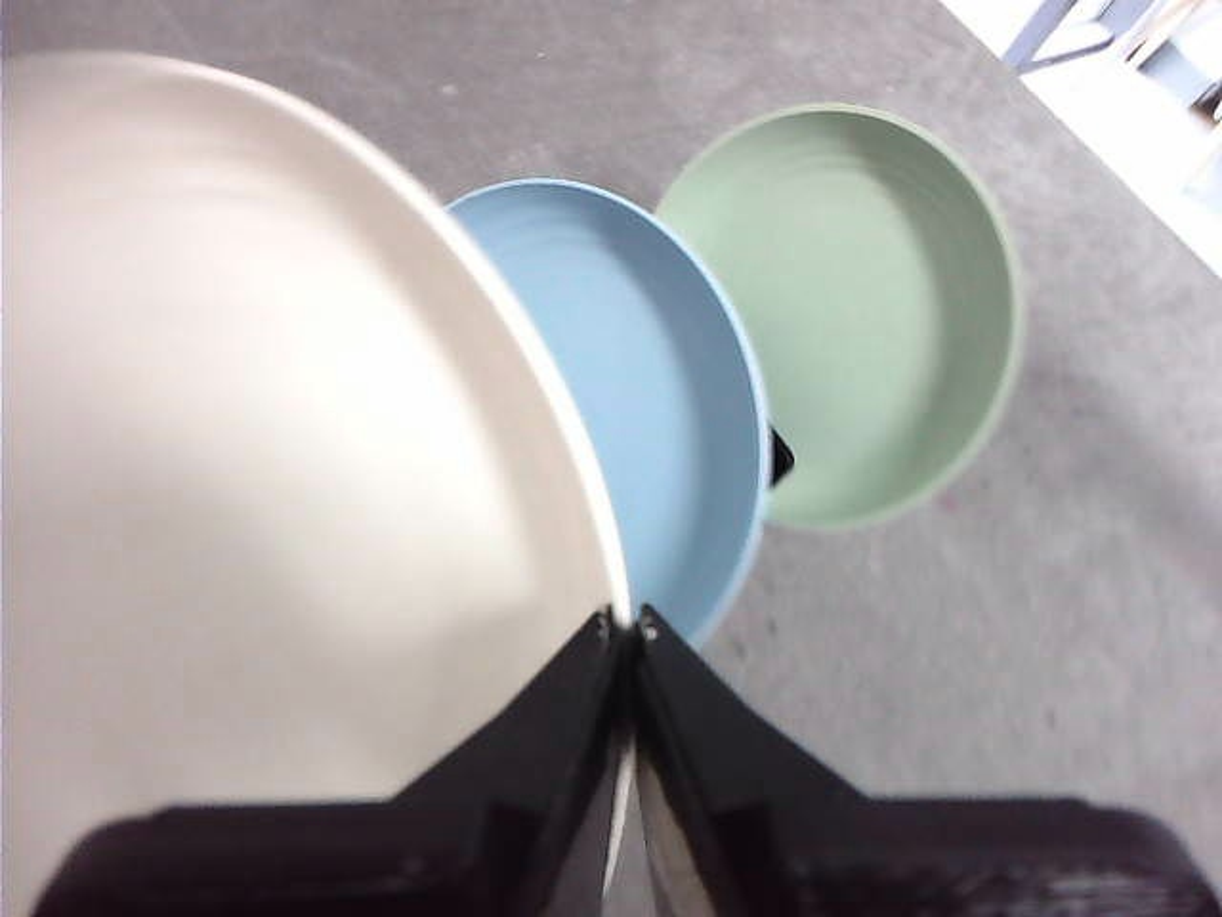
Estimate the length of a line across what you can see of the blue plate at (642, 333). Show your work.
True span ≈ 15.3 cm
Opposite edges: (555, 180), (740, 579)
Span in the image = √((740 − 555)² + (579 − 180)²) = 440 px
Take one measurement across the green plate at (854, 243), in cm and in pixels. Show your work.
True span ≈ 18.1 cm
Opposite edges: (791, 110), (931, 492)
Span in the image = √((931 − 791)² + (492 − 110)²) = 407 px
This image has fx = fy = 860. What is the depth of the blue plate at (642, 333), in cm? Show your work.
Depth = focal length × true span ÷ span in the image = 860 × 15.3 ÷ 440 = 29.9 cm
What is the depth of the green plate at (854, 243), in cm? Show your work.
Depth = focal length × true span ÷ span in the image = 860 × 18.1 ÷ 407 = 38.2 cm
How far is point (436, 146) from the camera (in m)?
0.542
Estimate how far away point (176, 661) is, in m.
0.165
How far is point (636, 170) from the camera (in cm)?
58.7
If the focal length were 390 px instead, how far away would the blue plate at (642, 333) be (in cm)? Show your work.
Depth = focal length × true span ÷ span in the image = 390 × 15.3 ÷ 440 = 13.6 cm
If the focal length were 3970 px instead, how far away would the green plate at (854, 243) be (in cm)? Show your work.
Depth = focal length × true span ÷ span in the image = 3970 × 18.1 ÷ 407 = 176.6 cm
